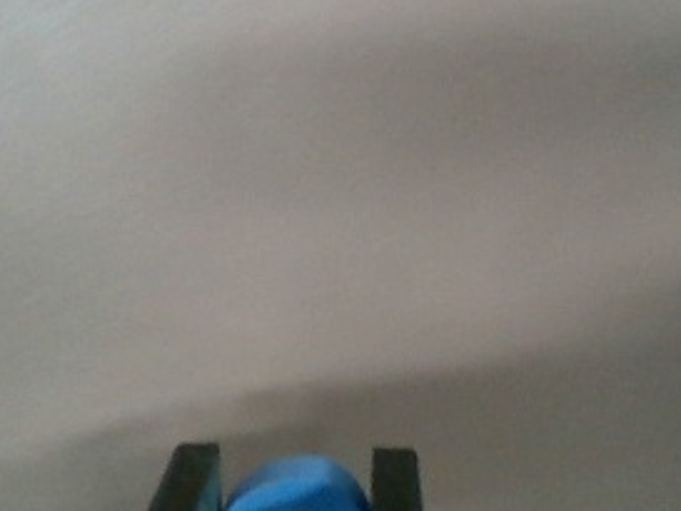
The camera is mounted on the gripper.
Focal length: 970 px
the depth at the spot at pixel [542, 135] in mm?
177
Report the depth value at the spot at pixel [367, 225]. (Unit: mm)
182
the depth at the spot at pixel [667, 218] in mm?
180
